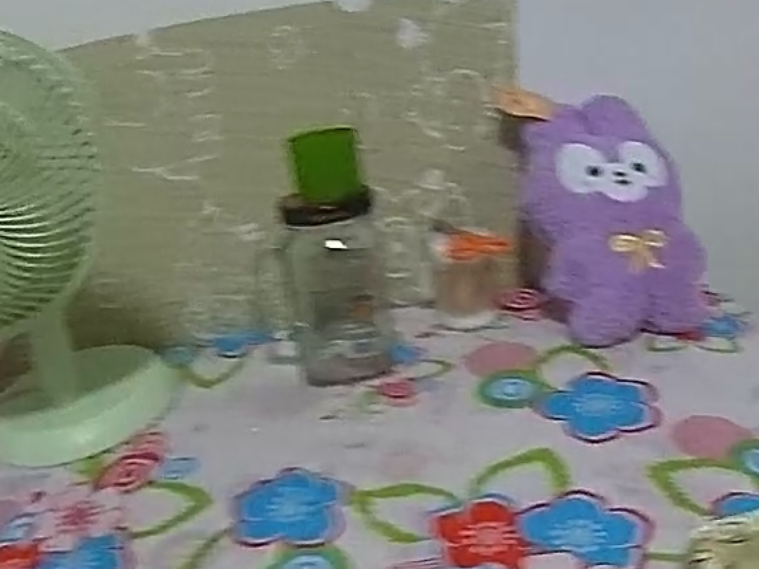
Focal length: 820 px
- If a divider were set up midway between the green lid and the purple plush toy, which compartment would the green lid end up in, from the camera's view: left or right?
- Left
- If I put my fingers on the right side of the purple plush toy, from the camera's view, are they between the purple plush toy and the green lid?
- No
